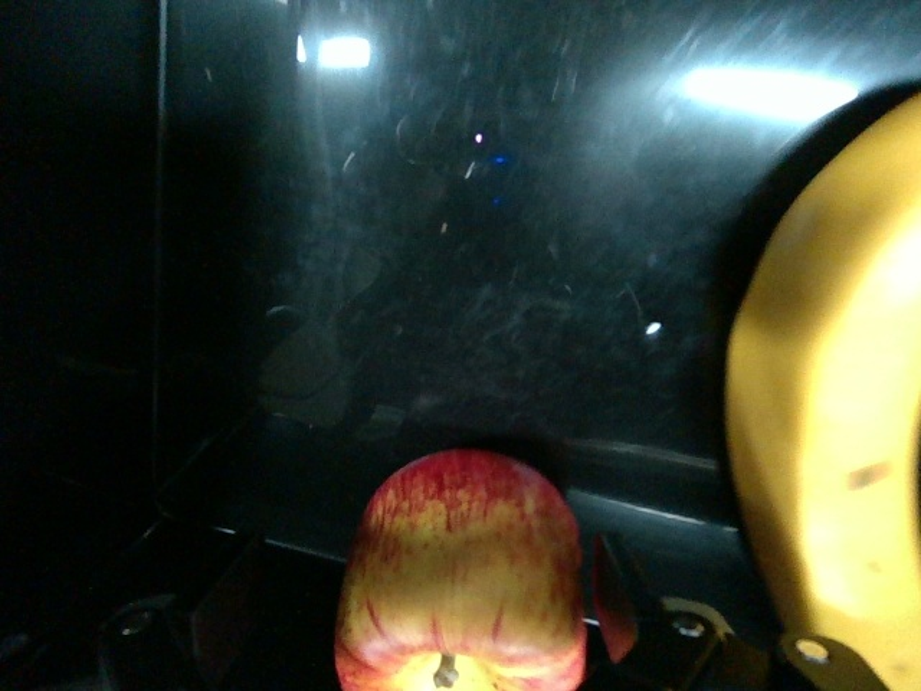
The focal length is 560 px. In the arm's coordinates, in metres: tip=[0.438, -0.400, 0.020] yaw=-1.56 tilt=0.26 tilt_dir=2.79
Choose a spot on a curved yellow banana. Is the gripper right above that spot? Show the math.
Curved yellow banana: at (823, 377)
Going straight down, the gripper lands at: (430, 562)
Offset right in the picture ≈ 0.091 m
Offset up in the picture ≈ 0.066 m
Picture right, in the arm's axes = (cos(yaw), sin(yaw)) = (cos(-1.56), sin(-1.56)) = (0.011, -1.000)
Picture up, in the arm's axes = (-sin(yaw), cos(yaw)) = (1.000, 0.011)
Move = offset right × picture right + offset up × picture up = 0.091 × (0.011, -1.000) + 0.066 × (1.000, 0.011) = (0.067, -0.090) m
Target = tip + move = (0.438, -0.400) + (0.067, -0.090) = (0.505, -0.490) m
Length of the move = √(0.067² + (-0.090)²) = 0.112 m
Lined up (within 0.02 m)? 0.112 ≥ 0.02, so no
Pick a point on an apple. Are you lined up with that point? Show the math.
Apple: at (462, 598)
Going straight down, the gripper lands at: (430, 562)
Offset right in the picture ≈ 0.013 m
Offset up in the picture ≈ 0.018 m, after correcting for the viewing angle (in raw pixels, the point is below the landing spot)
Picture right, in the arm's axes = (cos(yaw), sin(yaw)) = (cos(-1.56), sin(-1.56)) = (0.011, -1.000)
Picture up, in the arm's axes = (-sin(yaw), cos(yaw)) = (1.000, 0.011)
Move = offset right × picture right + offset up × picture up = 0.013 × (0.011, -1.000) + 0.018 × (1.000, 0.011) = (0.018, -0.013) m
Target = tip + move = (0.438, -0.400) + (0.018, -0.013) = (0.456, -0.413) m
Length of the move = √(0.018² + (-0.013)²) = 0.022 m
Lined up (within 0.02 m)? 0.022 ≥ 0.02, so no
